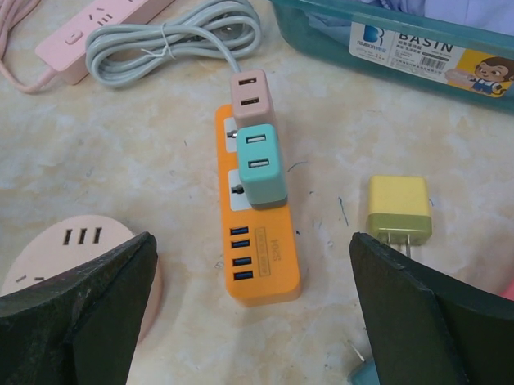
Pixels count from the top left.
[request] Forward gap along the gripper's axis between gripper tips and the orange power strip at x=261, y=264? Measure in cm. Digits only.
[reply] 3
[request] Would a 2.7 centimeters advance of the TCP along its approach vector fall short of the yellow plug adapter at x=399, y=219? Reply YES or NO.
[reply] YES
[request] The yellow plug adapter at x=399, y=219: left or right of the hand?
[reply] right
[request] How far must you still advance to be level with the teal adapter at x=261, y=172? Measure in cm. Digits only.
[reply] 6
